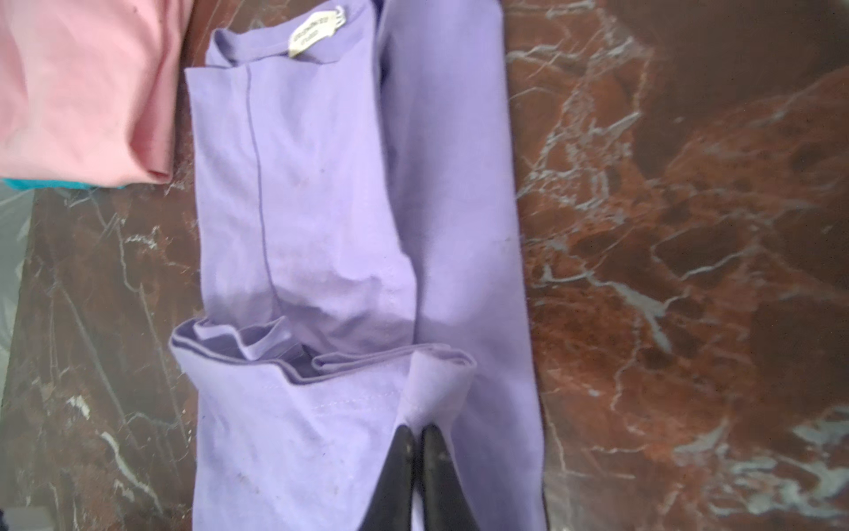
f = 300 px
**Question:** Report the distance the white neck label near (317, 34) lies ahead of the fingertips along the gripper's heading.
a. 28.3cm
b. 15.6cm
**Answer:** b.

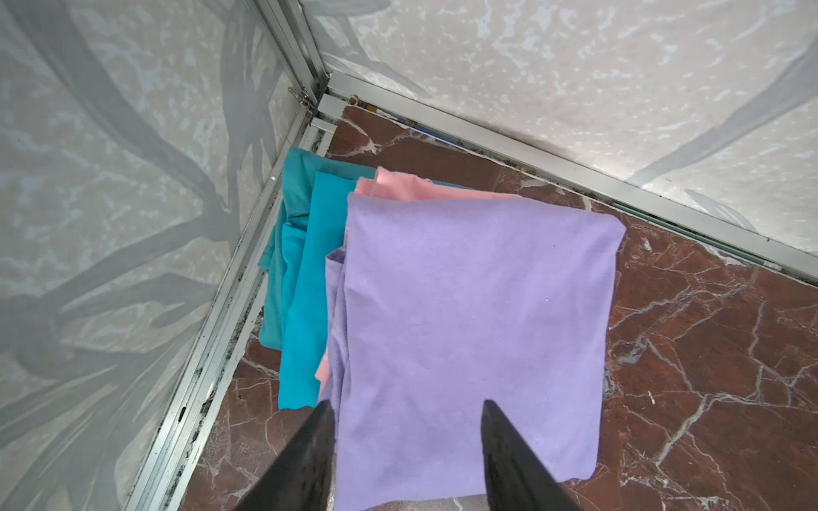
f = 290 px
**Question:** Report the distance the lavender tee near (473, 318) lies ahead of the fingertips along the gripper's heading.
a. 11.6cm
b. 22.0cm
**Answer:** a.

